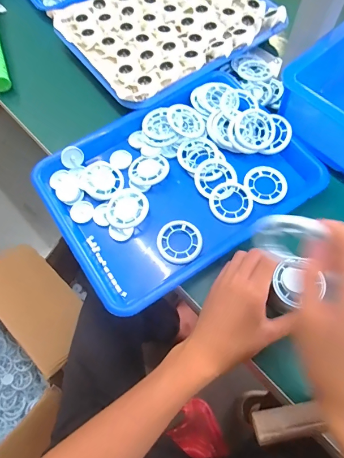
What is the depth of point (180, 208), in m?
0.45
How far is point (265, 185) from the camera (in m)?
0.47
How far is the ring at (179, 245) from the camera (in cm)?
44.3
